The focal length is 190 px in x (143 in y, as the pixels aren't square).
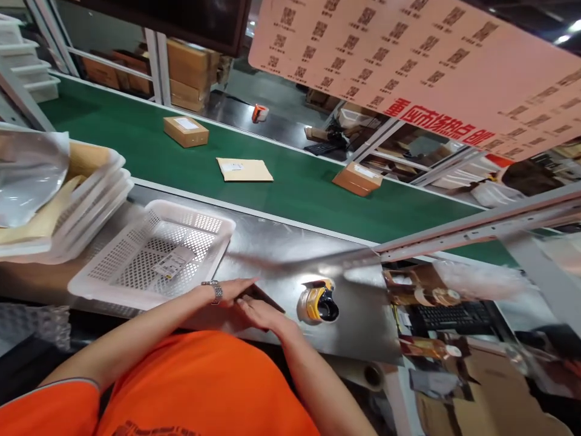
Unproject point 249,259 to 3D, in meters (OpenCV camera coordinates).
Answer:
(-0.165, 0.218, 0.740)

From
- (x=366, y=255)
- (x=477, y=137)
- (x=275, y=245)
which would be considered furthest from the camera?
(x=366, y=255)

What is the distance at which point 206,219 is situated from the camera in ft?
2.266

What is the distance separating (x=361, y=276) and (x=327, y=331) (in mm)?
347

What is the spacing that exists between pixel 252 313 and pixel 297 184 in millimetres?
940

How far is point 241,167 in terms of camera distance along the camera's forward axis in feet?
3.290

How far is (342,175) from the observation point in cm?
130.1

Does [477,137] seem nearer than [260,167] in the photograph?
Yes

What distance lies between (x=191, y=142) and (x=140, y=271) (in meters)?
0.901

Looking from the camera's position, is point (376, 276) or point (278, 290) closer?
point (278, 290)

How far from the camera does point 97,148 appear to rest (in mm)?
414

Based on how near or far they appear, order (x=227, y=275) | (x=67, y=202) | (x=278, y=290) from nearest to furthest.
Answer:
(x=67, y=202), (x=227, y=275), (x=278, y=290)

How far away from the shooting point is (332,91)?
1.173 feet

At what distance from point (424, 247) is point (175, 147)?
141.2cm

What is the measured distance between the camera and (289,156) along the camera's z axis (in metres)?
1.352

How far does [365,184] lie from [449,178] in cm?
117.0

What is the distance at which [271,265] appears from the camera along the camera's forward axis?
0.774 metres

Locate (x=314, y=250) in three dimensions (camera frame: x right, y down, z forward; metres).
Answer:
(0.098, 0.196, 0.911)

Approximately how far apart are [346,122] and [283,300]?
81.09 inches

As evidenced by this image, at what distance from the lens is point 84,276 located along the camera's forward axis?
398mm

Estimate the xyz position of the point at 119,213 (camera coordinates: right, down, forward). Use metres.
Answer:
(-0.667, -0.023, 0.628)

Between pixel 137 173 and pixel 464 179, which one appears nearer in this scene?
pixel 137 173

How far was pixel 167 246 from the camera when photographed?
2.047ft
